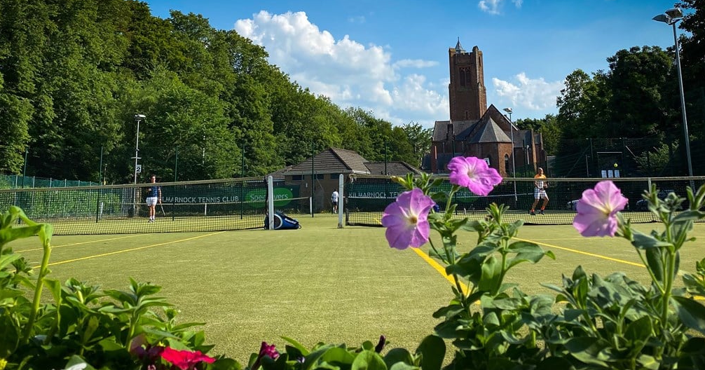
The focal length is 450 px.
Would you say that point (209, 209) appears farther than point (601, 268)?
Yes

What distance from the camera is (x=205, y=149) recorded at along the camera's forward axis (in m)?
35.9

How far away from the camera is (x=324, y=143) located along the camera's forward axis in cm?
6536

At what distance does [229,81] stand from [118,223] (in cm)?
3808

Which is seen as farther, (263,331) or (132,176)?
(132,176)

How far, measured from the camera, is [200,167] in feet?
115

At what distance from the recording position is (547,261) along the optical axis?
5.11 m

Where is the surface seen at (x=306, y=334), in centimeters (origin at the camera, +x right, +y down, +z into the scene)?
(-23, 73, 224)

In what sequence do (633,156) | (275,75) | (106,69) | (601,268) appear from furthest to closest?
(275,75) → (106,69) → (633,156) → (601,268)

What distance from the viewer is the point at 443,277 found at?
4.02m

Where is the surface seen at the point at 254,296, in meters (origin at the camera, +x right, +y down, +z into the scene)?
(-0.72, 0.81, 3.29)

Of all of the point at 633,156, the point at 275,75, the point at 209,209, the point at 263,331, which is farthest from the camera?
the point at 275,75

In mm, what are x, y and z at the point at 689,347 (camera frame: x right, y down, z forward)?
(680, 327, 947)

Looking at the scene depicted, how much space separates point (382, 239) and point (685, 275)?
24.0 feet

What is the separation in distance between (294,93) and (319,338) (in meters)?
65.2

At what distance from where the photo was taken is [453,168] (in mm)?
1257

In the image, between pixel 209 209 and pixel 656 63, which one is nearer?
pixel 209 209

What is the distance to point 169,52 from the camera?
4998 centimetres

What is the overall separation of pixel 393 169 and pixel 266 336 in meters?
51.4

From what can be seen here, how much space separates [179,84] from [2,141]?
15.9m

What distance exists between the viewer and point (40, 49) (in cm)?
3333

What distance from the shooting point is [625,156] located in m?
30.3

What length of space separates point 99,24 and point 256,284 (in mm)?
46688
